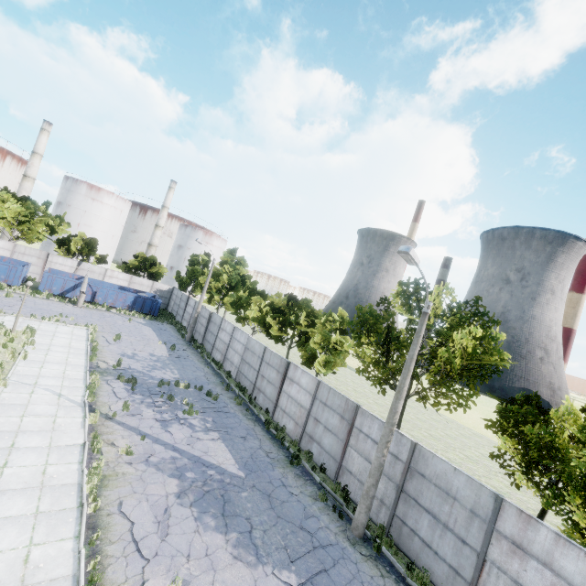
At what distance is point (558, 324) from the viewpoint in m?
73.6

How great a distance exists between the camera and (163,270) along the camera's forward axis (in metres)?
45.6

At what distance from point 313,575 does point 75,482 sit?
774 centimetres

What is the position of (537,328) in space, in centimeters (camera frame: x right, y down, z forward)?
(5982, 861, 7156)

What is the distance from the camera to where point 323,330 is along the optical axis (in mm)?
23500

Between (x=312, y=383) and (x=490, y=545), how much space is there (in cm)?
930

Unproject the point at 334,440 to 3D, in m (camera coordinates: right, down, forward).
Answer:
(2.02, 7.15, 14.17)

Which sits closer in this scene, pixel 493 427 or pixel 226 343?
pixel 493 427

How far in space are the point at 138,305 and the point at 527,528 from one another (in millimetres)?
37372

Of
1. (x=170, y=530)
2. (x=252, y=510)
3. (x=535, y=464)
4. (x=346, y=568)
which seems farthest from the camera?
(x=535, y=464)

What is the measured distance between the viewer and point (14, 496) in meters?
8.02

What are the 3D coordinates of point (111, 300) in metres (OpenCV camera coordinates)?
(-20.88, 0.89, 33.66)

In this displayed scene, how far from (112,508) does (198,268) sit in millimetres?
39090

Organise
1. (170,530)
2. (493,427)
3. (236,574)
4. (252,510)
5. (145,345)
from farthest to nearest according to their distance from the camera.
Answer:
(145,345)
(493,427)
(252,510)
(170,530)
(236,574)

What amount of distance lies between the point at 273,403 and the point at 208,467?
7.03 metres

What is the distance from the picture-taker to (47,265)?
35.3 metres

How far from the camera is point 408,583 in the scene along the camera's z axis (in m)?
9.31

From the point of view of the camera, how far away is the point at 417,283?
15.6 m

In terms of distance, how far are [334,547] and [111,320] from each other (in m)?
27.4

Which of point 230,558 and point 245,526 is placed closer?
point 230,558

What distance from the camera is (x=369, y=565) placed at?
31.4 feet

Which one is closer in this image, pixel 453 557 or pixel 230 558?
pixel 230 558

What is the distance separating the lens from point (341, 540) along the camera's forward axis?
10.2 meters
